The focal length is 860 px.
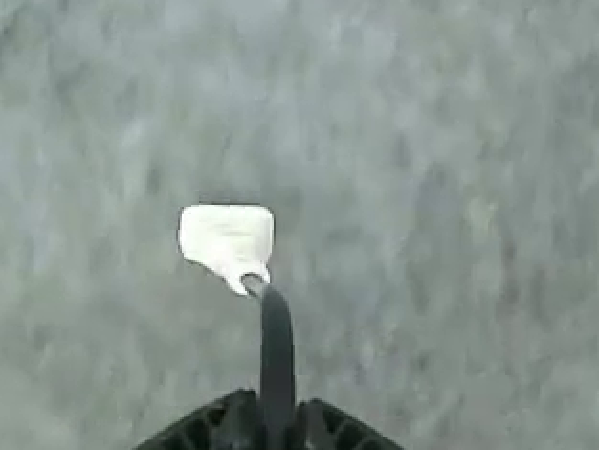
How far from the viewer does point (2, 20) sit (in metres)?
0.231

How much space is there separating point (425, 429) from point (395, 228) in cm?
6.4

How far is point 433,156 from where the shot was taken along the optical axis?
0.831ft

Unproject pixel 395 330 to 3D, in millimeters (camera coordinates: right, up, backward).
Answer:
(29, -32, -257)

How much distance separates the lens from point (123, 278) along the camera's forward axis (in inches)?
9.54

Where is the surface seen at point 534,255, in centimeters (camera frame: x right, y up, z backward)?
(7.2, -0.9, -26.2)

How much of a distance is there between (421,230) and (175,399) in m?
0.087

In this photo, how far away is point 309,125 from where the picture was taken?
0.247m

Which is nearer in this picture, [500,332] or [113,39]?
[113,39]

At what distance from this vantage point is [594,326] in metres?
0.269

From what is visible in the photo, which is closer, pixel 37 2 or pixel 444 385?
pixel 37 2

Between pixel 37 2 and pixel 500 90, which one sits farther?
pixel 500 90

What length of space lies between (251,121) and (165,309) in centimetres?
5.8

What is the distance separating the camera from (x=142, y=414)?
0.810 feet

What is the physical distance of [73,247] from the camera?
0.785ft

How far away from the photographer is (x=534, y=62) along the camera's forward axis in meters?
0.256

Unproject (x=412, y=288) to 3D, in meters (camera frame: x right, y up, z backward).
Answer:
(0.034, -0.019, -0.257)

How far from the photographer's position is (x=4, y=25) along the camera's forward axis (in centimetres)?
23.1

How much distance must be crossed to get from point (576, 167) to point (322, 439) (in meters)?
0.176

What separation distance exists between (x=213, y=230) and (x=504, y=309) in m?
0.094
